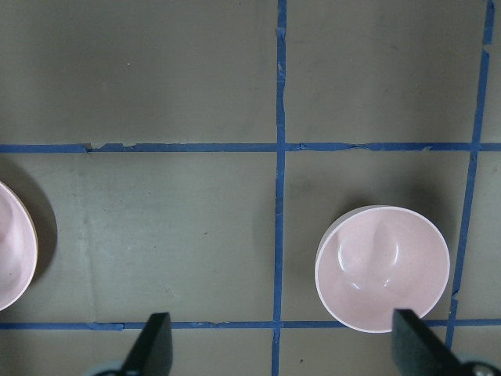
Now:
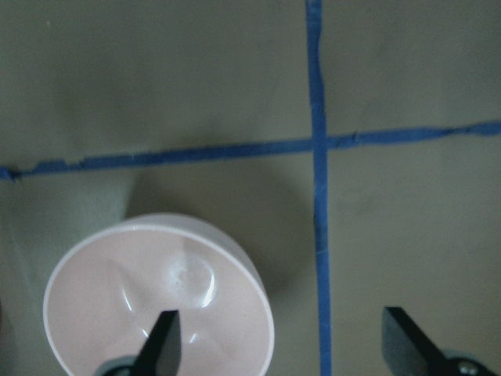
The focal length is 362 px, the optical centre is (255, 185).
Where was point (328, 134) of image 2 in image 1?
[286, 142]
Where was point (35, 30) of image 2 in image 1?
[121, 65]
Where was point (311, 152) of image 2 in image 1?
[275, 151]
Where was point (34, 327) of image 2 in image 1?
[78, 259]
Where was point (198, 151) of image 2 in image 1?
[209, 145]
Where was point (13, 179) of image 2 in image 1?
[87, 153]
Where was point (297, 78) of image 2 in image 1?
[271, 108]
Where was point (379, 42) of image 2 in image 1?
[316, 93]
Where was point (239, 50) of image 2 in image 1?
[239, 89]
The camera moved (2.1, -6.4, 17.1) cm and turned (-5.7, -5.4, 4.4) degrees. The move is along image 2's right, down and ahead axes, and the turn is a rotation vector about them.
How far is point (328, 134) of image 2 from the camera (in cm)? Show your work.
In image 1: (286, 142)
Lens distortion: small
Corrected for the turn = (286, 142) rotated by (5.7, 5.4, -4.4) degrees = (317, 100)
Shift in y = 100 - 134 = -34 px
Pixels from centre = 100 - 185 = -85 px
Depth = (focal length × move down - pixels from centre × move ahead) / shift = (362 × (-6.4) - (-85) × 17.1) / (-34) = (-2316.8 - (-1453.5)) / (-34) = -863.3 / (-34) = 25.4 cm
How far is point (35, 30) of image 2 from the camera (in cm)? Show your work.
In image 1: (121, 65)
Lens distortion: small
Corrected for the turn = (121, 65) rotated by (5.7, 5.4, -4.4) degrees = (144, 38)
Shift in x = 144 - 35 = 109 px
Pixels from centre = 144 - 255 = -111 px
Depth = (focal length × move right - pixels from centre × move ahead) / shift = (362 × 2.1 - (-111) × 17.1) / 109 = (760.2 - (-1898.1)) / 109 = 2658.3 / 109 = 24.4 cm
